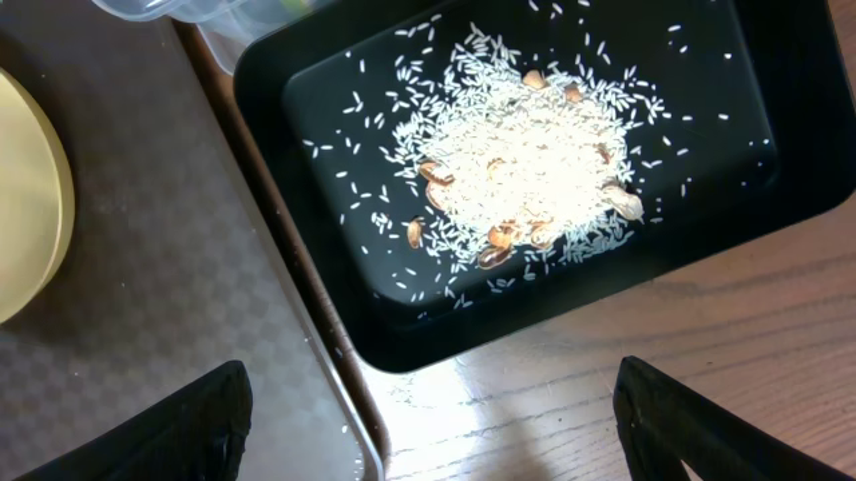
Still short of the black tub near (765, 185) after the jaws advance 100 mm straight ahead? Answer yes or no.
yes
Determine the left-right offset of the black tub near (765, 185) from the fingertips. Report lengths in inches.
7.7 in to the right
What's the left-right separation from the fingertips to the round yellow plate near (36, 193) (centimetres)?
24.2 cm to the left
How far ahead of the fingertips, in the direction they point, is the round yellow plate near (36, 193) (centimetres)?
18.1 cm
